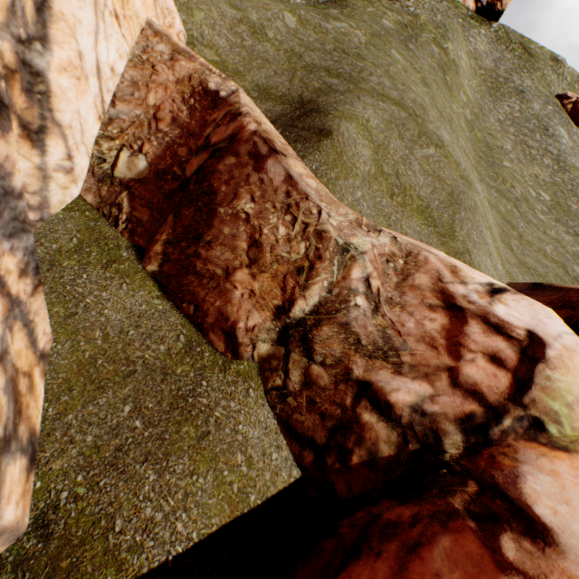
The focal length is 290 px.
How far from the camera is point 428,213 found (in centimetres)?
880

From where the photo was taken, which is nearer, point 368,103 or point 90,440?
point 90,440

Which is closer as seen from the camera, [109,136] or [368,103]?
[109,136]

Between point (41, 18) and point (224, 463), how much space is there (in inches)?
313

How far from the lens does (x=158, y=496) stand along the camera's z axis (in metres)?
3.48

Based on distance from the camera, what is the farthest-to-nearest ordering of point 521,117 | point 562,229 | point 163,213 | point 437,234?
point 521,117, point 562,229, point 437,234, point 163,213

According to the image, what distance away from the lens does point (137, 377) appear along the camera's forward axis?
440 cm

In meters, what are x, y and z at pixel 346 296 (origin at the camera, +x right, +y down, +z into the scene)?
(0.97, 0.12, 4.99)

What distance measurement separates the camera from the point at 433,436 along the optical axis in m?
3.92

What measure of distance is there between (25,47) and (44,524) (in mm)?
7075

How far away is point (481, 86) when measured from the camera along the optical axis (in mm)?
31406

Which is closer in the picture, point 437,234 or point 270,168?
point 270,168

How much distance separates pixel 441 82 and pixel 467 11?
159 ft

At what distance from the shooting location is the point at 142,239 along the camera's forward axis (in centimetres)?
583

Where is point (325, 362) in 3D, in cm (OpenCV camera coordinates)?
(56, 114, 452)

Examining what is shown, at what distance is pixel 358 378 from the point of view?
436cm

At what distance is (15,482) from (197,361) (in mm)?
2344

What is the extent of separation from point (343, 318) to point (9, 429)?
14.6 feet

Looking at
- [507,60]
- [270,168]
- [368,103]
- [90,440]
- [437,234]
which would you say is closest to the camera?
[90,440]

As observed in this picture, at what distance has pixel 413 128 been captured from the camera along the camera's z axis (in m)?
10.4

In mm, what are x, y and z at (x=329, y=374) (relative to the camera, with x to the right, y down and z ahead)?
(614, 1290, 4414)

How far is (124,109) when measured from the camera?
23.0 feet

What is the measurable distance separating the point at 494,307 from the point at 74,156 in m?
8.63
